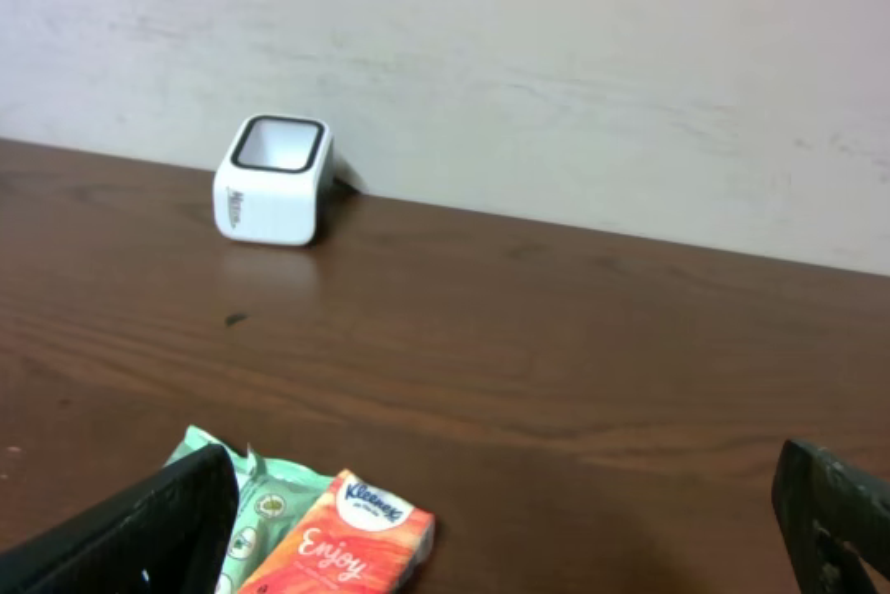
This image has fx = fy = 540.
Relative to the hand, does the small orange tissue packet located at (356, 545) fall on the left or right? My answer: left.
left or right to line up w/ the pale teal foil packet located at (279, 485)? I'm going with left.
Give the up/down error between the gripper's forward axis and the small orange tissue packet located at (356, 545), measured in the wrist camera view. Jog 0.110 m down.
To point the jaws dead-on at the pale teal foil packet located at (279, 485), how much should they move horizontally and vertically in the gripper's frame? It's 0.098 m left and 0.106 m down.
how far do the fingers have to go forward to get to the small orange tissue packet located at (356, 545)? 0.081 m or so.
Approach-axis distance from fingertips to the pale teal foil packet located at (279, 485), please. Looks like 0.109 m.
